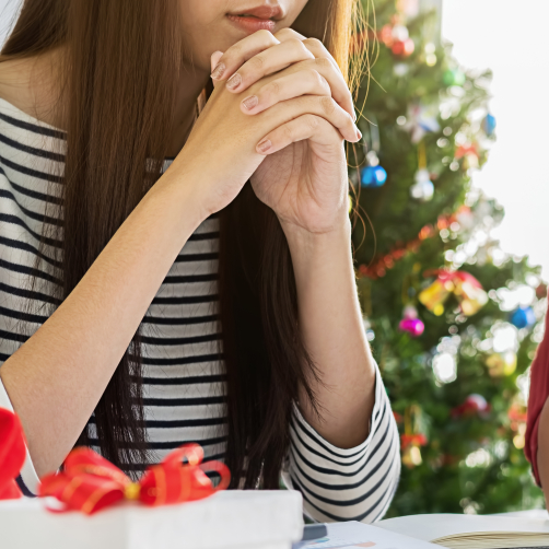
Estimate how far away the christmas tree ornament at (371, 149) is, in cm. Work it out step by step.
Opposite edges: (373, 122), (373, 187)
Real size ≈ 16.7 cm
Size in the image = 187 - 122 = 65 px
Focal length ≈ 1060 px
Depth = focal length * real size / size in the image = 1060 * 16.7 / 65 = 272.3 cm
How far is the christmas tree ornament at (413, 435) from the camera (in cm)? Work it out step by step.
Opposite edges: (410, 404), (418, 465)
Real size ≈ 16.1 cm
Size in the image = sqrt((418 - 410)^2 + (465 - 404)^2) = 62 px
Depth = focal length * real size / size in the image = 1060 * 16.1 / 62 = 275.3 cm
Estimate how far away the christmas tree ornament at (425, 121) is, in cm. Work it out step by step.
Opposite edges: (416, 103), (416, 143)
Real size ≈ 10.5 cm
Size in the image = 143 - 103 = 40 px
Depth = focal length * real size / size in the image = 1060 * 10.5 / 40 = 278.2 cm
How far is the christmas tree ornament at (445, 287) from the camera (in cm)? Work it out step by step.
Opposite edges: (418, 296), (487, 296)
Real size ≈ 18.3 cm
Size in the image = 487 - 418 = 69 px
Depth = focal length * real size / size in the image = 1060 * 18.3 / 69 = 281.1 cm
